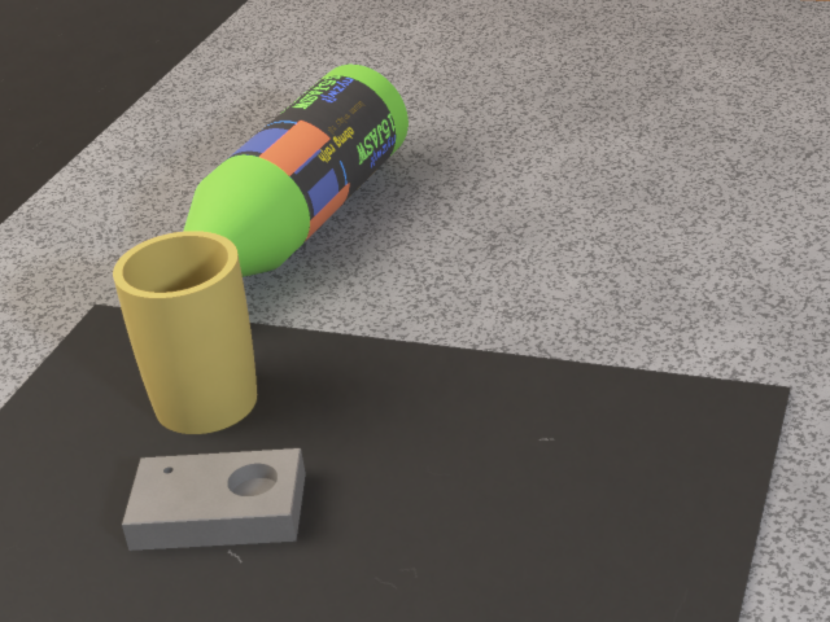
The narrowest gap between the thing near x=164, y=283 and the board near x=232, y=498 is 3 centimeters.
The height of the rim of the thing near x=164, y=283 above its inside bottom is 6 centimeters.
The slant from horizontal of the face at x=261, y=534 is 90 degrees.
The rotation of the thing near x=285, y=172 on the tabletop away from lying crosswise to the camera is 63 degrees.
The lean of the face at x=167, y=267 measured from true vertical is 1 degree.
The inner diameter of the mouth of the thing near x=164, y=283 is 4 centimeters.
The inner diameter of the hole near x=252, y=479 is 2 centimeters.
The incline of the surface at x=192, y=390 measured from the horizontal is 86 degrees.
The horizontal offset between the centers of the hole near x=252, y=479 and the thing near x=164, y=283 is 8 centimeters.
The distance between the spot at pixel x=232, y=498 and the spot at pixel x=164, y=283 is 11 centimeters.
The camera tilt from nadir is 56 degrees.
